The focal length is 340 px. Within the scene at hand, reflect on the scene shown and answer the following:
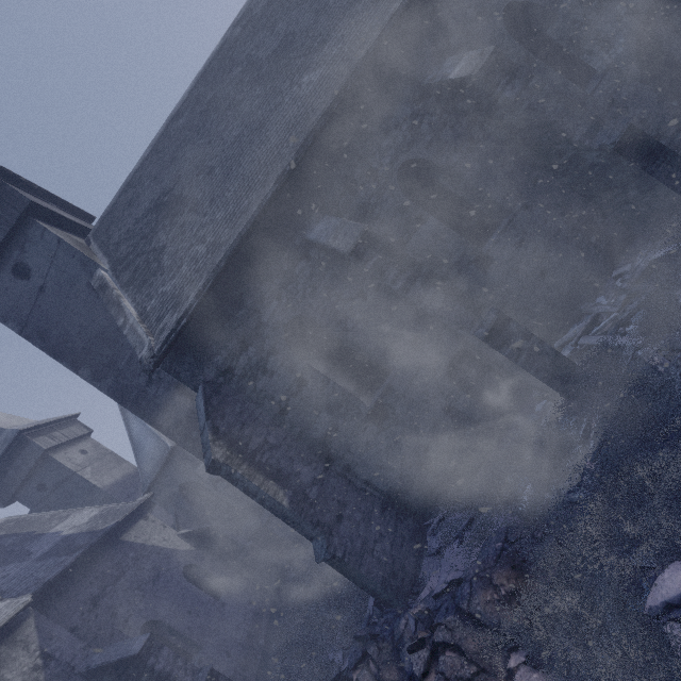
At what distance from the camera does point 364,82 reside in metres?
7.62

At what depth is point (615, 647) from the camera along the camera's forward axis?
3365mm

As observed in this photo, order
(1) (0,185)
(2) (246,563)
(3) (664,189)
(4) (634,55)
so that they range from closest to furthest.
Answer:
(3) (664,189), (4) (634,55), (1) (0,185), (2) (246,563)

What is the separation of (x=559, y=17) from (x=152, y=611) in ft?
66.8

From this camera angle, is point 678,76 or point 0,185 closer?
point 678,76

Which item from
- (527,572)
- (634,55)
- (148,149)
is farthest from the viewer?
(148,149)

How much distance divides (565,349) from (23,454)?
82.1 ft

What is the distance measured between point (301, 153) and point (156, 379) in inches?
291

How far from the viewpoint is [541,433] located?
611 centimetres

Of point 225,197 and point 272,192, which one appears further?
point 225,197

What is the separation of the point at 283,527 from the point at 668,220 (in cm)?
1591

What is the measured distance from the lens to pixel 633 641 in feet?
10.8

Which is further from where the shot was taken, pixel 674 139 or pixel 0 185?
pixel 0 185

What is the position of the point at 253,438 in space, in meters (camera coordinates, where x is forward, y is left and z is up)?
(7.09, 1.81, -2.05)

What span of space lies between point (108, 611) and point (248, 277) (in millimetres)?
11693

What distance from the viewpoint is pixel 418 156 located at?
764 cm

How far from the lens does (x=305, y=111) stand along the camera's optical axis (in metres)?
7.83

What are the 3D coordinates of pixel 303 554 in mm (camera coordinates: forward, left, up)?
(13797, 1487, -8688)

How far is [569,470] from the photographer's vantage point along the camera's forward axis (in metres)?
5.31

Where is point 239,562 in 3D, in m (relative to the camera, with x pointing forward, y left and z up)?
(15.34, 4.53, -9.99)

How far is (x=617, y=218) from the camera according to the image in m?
7.62

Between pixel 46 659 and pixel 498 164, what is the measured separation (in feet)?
53.4

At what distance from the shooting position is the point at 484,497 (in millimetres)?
6402
